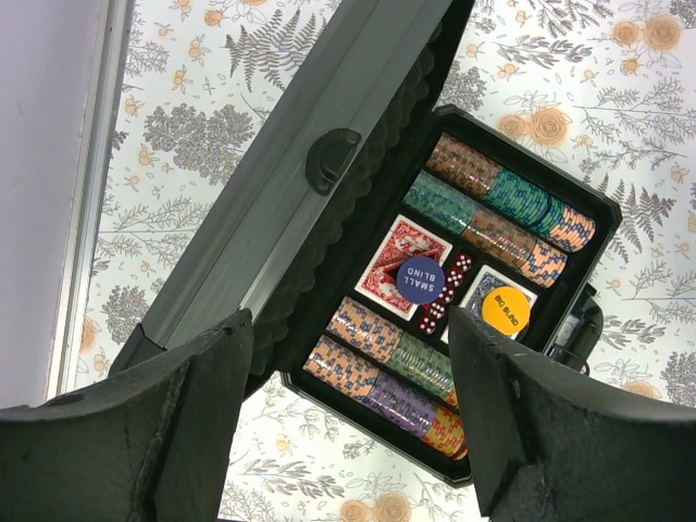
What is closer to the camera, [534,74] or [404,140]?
[404,140]

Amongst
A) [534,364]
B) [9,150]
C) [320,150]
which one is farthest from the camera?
[9,150]

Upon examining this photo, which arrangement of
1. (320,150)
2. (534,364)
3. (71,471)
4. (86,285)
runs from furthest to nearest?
(86,285) → (320,150) → (534,364) → (71,471)

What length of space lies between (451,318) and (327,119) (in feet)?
0.366

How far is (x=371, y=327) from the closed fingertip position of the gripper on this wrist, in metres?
0.267

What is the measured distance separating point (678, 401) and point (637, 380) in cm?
4.9

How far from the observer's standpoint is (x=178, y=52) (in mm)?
470

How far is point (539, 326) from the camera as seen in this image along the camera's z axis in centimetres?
43.1

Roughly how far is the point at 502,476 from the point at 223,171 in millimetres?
435

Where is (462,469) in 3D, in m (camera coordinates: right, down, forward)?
(0.105, 0.201, 0.412)

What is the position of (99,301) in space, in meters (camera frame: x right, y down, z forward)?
(-0.275, 0.043, 0.455)

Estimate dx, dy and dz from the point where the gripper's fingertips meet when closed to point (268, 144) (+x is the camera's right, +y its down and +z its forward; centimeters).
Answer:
(-3.9, -7.5, 5.1)

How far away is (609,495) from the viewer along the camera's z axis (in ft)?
0.197

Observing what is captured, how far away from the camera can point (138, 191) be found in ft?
1.515

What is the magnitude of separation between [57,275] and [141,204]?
13.3 centimetres

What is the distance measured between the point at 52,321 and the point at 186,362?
501mm

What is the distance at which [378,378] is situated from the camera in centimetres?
41.4

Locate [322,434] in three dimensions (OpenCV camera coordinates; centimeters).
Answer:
(-3.4, 18.3, 45.2)

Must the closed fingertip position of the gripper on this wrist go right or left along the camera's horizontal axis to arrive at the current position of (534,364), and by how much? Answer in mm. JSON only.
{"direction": "right", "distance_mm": 41}

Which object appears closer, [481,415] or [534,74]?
[481,415]

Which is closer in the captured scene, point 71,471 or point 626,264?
point 71,471

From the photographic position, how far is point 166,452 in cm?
8.1

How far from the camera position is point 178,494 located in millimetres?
87

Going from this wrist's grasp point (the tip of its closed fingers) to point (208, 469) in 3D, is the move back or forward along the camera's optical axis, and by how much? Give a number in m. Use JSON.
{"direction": "back", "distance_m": 0.046}

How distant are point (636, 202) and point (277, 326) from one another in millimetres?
411

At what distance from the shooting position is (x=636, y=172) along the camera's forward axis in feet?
1.543

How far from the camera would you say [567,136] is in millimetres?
471
